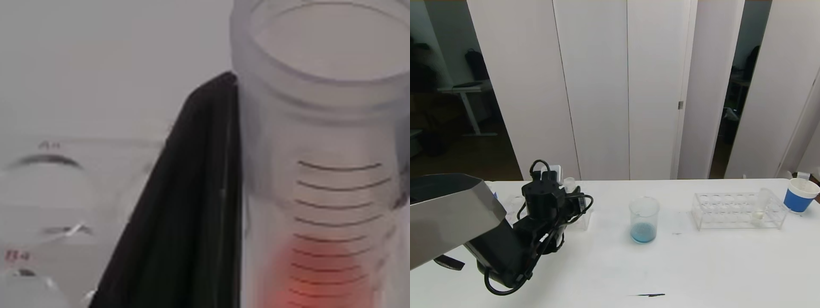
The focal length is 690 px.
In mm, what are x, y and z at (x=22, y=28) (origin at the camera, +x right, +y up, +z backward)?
(-84, 58, -323)

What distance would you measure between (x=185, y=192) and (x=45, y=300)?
8.7 cm

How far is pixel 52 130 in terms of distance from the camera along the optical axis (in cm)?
28.5

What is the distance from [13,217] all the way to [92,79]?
0.416 ft

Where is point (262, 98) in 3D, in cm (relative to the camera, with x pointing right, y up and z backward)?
(0.9, 0.8, -10.3)

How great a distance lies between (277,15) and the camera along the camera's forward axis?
111 millimetres

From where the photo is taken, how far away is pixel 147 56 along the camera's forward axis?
308mm

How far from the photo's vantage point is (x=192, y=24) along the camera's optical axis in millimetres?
320

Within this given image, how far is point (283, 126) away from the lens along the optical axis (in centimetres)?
10.3

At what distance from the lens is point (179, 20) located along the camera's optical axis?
32.2 cm

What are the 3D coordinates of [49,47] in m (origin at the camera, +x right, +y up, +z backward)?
(-0.069, 0.048, -0.314)

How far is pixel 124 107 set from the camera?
29.0 centimetres

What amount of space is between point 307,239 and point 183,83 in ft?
0.607

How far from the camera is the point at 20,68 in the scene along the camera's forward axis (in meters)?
0.307

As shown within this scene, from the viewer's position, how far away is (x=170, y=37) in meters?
0.314
